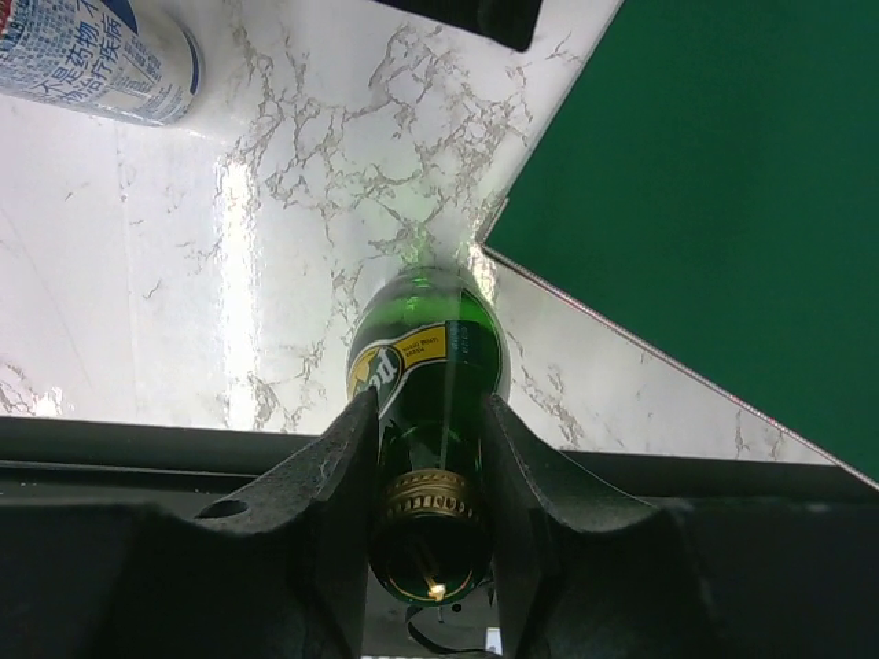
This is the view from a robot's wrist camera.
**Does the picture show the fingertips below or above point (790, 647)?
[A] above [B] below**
A

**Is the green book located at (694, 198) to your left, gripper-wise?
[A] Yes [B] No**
B

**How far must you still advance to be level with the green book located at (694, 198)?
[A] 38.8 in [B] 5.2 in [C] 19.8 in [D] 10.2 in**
B

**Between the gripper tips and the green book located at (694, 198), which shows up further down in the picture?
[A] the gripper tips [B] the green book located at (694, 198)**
A

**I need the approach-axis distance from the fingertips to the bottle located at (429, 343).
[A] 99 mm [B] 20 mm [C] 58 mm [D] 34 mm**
D

